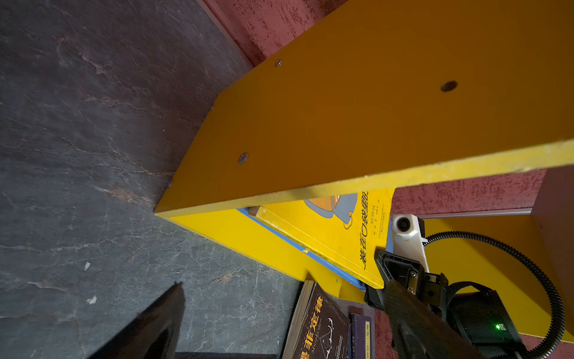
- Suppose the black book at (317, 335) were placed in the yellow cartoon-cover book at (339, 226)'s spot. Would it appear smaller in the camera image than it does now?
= no
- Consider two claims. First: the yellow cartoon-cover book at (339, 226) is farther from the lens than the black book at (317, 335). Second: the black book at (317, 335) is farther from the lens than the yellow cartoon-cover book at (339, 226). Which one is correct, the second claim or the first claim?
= the second claim
